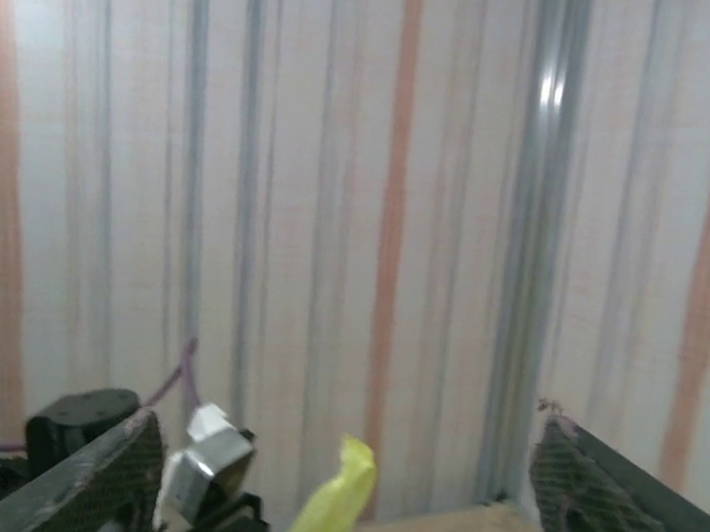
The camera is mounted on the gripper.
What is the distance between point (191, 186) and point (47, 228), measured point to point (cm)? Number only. 18.7
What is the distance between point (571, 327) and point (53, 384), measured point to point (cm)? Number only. 76.3
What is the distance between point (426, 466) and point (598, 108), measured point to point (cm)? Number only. 65.1
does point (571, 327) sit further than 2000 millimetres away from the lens no
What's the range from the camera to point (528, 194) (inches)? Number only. 35.2
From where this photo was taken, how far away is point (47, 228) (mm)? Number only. 667
